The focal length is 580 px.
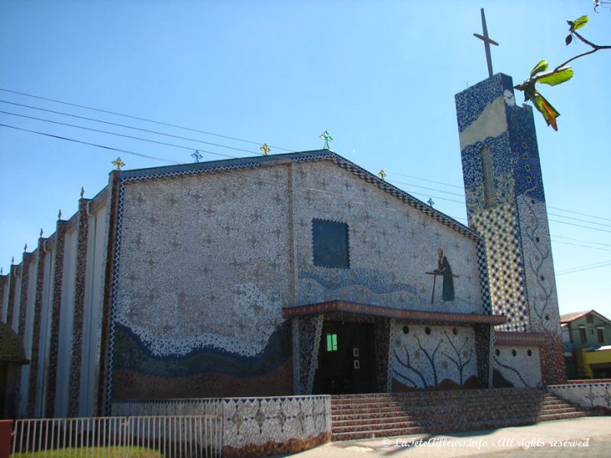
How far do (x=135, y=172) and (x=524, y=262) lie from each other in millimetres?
13709

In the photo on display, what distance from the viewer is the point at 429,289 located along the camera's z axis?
18.9 m

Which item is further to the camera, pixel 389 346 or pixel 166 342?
pixel 389 346

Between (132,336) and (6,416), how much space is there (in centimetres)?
454

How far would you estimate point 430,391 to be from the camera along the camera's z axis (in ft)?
55.1

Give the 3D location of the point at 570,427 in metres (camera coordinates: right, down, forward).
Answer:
(6.21, 4.67, 13.67)

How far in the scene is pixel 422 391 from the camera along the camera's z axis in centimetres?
1670

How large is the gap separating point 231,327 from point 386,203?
6918 mm

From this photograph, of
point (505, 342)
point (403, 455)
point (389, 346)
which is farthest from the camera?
point (505, 342)

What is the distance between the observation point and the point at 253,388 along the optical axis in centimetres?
1436

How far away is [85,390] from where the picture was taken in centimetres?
1356

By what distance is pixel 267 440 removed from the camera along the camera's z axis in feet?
33.2

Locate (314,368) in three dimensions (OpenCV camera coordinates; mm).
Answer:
(221, 3514, 14688)

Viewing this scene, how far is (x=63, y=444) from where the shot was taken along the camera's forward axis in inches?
374

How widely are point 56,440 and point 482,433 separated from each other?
338 inches

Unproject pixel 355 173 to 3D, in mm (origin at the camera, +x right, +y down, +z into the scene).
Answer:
(1560, -1727, 18172)

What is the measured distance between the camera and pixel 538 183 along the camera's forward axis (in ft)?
72.0

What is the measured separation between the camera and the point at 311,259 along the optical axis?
16.4m

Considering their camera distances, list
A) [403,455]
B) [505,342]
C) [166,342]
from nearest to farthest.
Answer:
1. [403,455]
2. [166,342]
3. [505,342]

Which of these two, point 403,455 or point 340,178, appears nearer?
point 403,455

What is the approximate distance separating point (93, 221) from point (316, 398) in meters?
7.69

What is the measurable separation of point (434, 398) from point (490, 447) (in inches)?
164
